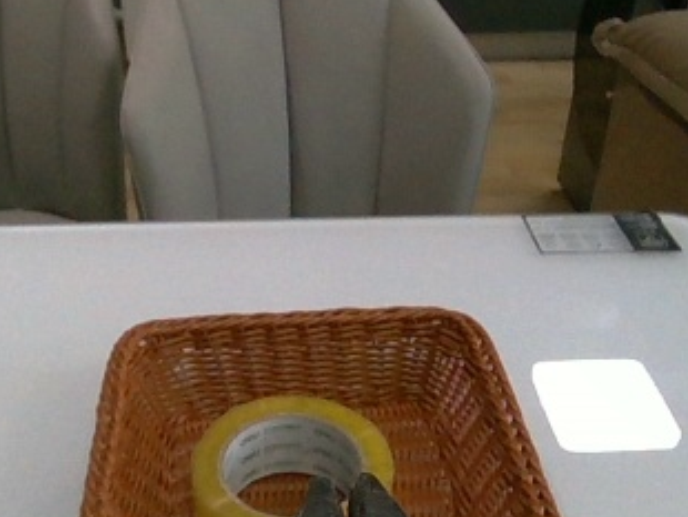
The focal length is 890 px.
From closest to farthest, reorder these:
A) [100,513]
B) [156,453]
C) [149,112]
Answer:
[100,513] < [156,453] < [149,112]

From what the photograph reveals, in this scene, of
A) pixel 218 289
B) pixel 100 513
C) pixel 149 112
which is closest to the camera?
pixel 100 513

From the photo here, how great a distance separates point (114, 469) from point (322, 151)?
29.11 inches

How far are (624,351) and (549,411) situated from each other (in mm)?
109

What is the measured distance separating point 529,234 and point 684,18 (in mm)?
904

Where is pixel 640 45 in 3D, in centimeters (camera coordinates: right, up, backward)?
(52.0, 37.5, -162.3)

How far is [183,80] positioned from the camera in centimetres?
106.2

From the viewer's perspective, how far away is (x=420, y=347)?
1.986ft

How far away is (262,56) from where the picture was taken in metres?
1.10

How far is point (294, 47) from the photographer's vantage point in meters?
1.11

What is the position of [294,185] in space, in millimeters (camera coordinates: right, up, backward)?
(-68, 97, -1187)

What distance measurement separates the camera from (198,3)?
3.498 ft

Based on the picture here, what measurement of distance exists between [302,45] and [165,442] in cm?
67.1

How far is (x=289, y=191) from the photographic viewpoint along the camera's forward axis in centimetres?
118.9

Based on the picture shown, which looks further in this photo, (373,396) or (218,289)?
(218,289)

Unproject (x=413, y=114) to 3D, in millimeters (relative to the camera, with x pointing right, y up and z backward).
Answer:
(84, 177, -1114)

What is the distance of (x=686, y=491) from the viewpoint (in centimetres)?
58.0

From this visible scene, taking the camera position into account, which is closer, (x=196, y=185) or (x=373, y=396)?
(x=373, y=396)

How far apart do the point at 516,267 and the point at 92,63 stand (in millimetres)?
727

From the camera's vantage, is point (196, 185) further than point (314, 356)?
Yes

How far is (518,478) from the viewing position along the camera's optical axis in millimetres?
484

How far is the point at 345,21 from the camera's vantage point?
3.593 ft

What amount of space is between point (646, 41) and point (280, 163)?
804 millimetres
